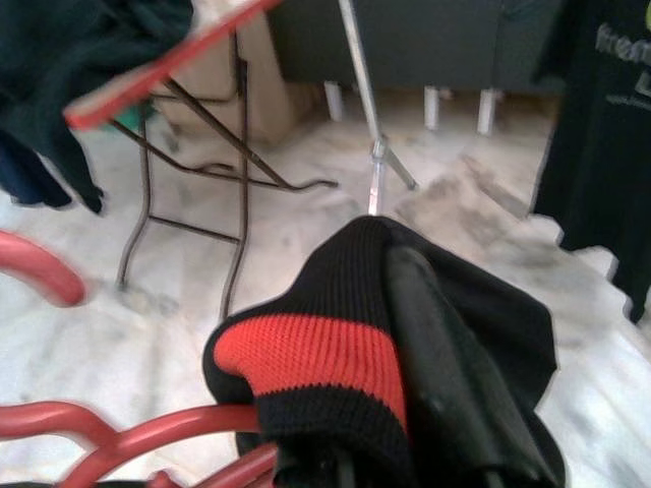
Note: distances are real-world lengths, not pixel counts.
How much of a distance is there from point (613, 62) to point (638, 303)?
17.42 inches

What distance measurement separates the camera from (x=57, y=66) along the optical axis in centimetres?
46.6

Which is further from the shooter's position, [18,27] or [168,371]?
[168,371]

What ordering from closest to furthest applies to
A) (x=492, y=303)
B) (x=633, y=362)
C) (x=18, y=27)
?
(x=492, y=303) < (x=18, y=27) < (x=633, y=362)

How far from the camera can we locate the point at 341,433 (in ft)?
0.22

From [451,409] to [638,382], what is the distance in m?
0.98

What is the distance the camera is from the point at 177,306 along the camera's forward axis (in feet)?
3.86

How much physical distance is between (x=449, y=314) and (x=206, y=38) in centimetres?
60.5

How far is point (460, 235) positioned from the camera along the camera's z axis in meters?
1.15

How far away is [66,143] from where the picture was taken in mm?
477

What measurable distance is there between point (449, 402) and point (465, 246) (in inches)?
43.58

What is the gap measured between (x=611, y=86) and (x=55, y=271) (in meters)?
0.80

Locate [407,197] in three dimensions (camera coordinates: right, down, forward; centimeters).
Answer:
(26.1, -13.0, 130.3)

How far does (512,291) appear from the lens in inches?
5.01

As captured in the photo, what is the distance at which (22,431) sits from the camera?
12.1 cm

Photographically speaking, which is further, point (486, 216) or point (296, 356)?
point (486, 216)

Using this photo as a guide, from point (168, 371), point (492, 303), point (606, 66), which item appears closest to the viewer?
point (492, 303)

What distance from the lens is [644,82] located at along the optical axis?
605 mm

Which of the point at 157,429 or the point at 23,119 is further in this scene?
the point at 23,119

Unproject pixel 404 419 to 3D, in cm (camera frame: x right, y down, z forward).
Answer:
(1.4, 3.2, 7.3)

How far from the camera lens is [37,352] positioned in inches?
45.60

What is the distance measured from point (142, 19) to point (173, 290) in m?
0.86

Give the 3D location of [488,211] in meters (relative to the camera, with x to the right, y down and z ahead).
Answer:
(0.477, -0.078, 1.194)
